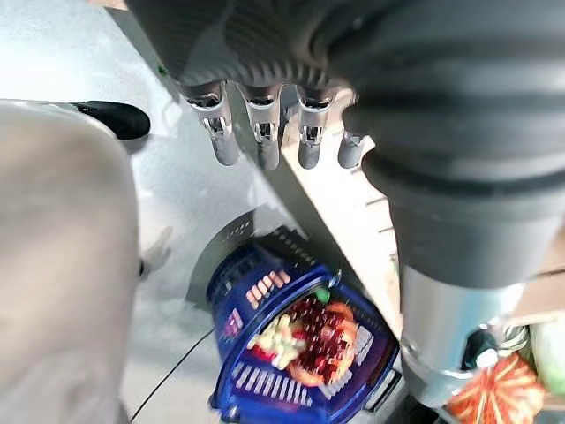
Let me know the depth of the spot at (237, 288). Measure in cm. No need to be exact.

58 cm

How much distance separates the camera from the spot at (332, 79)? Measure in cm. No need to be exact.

6 cm

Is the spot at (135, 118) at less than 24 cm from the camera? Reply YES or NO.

NO

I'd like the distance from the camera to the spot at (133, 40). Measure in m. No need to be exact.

0.52 m

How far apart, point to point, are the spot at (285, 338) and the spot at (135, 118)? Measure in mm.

546 mm

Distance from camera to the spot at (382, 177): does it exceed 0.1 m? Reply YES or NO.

NO

